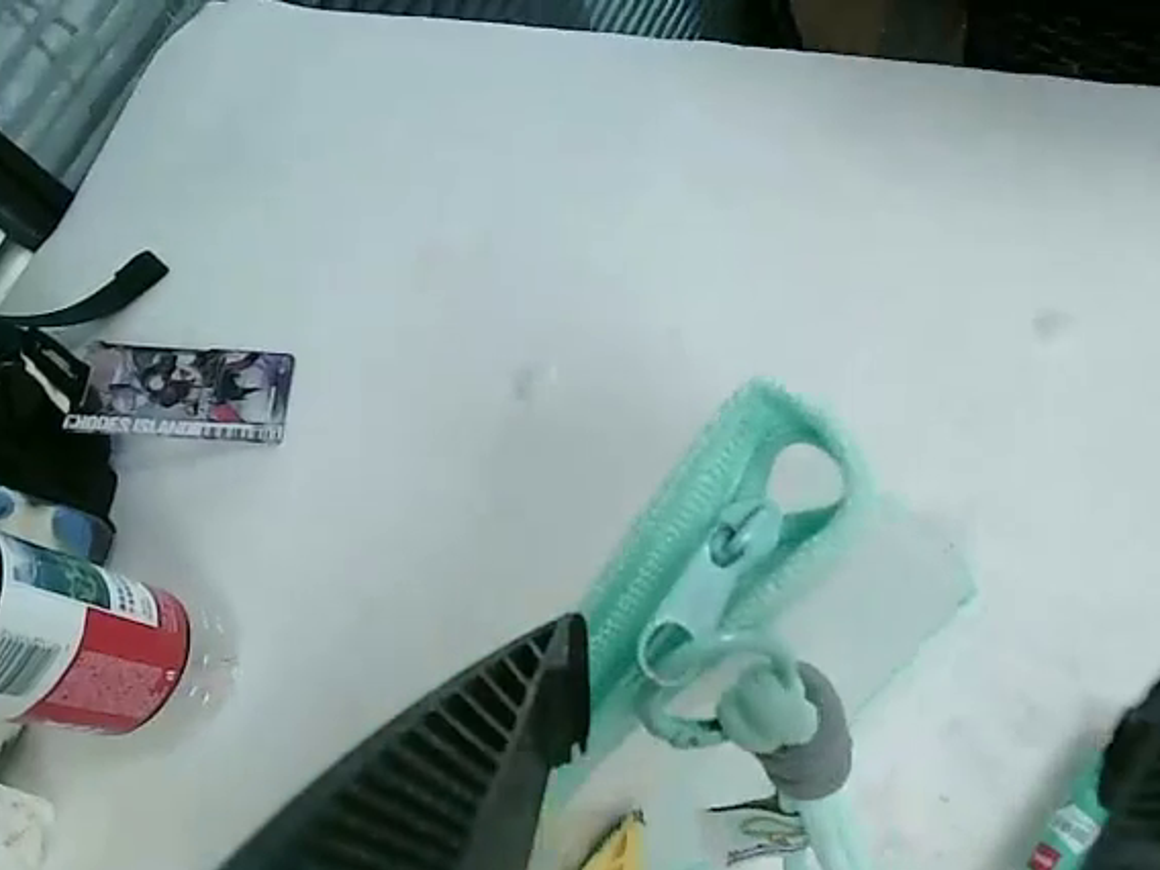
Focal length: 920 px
Actual length of the small card, please. Report lengths in centimeters.

It's 9.5 centimeters long.

The small card or the bottle, farther from camera?

The small card.

